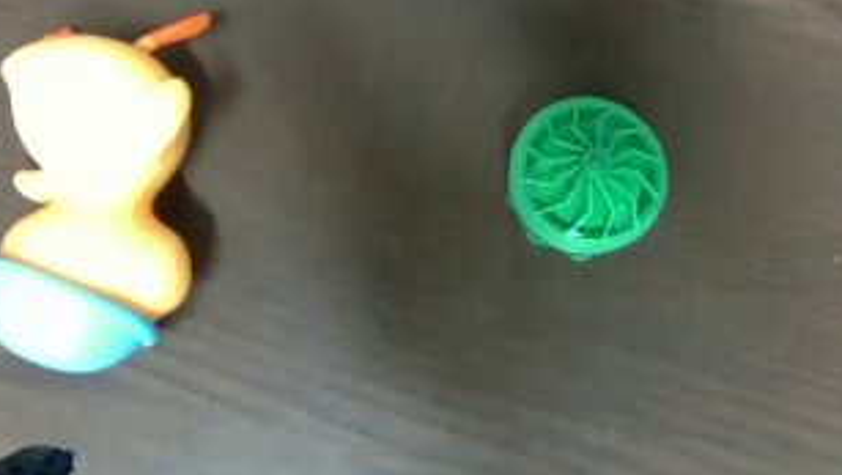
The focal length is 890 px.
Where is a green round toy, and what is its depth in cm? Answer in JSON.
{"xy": [588, 155], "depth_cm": 28.6}
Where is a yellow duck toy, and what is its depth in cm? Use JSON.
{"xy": [83, 281], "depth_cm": 25.0}
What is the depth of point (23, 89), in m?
0.267
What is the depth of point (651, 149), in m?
0.289
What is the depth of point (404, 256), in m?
0.302
